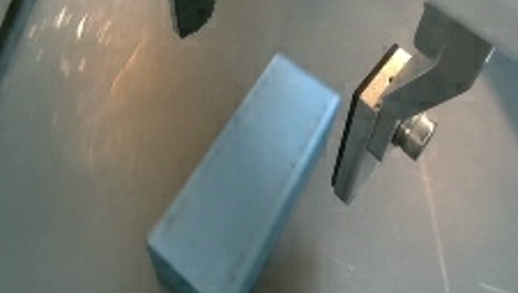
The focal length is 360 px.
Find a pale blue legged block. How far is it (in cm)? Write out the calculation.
Location: (215, 241)
Opposite edges: (199, 168), (287, 212)
Span in the image = sqrt((287 - 199)**2 + (212 - 168)**2) = 98 px
Physical span ~ 4.1 cm
Distance = focal length * physical span / span in the image = 360 * 4.1 / 98 = 15.1 cm
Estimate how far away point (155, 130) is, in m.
0.198
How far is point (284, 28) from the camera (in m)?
0.239
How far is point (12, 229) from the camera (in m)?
0.169
